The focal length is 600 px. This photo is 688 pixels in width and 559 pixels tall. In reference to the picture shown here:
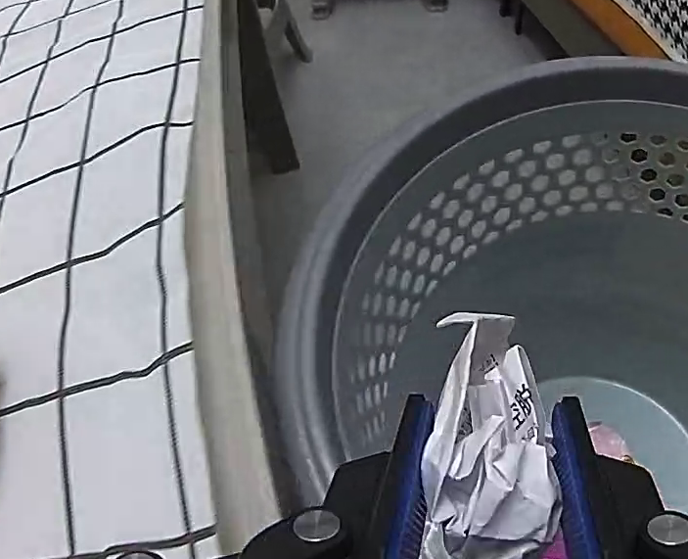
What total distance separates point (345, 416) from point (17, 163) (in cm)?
16.9

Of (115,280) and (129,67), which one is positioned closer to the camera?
(115,280)

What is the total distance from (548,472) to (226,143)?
166 millimetres

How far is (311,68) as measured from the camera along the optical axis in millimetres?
1420

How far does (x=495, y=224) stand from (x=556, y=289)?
0.243ft

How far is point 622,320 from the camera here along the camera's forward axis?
34.9 cm

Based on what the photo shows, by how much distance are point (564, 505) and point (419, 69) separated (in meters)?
1.375

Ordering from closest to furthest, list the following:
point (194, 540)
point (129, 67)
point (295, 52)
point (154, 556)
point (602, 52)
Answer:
point (154, 556) → point (194, 540) → point (129, 67) → point (602, 52) → point (295, 52)

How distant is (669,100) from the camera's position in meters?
0.232

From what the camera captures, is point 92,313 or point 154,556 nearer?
point 154,556

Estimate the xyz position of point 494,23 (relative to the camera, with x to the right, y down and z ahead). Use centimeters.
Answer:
(36.5, -66.5, 141.7)

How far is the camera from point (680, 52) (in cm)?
68.2

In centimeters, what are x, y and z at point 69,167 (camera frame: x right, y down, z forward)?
(-10.8, -4.1, 21.3)

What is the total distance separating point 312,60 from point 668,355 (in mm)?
1274

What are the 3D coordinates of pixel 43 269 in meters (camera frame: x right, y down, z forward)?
(-0.104, -0.003, 0.187)

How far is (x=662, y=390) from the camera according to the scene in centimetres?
38.1

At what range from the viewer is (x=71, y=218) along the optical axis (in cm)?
19.7

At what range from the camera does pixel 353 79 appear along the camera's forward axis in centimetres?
136.2

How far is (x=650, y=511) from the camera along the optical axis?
0.249 feet

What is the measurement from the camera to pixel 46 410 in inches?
6.17

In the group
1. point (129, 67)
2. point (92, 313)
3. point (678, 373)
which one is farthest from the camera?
point (678, 373)

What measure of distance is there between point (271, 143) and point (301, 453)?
3.449ft
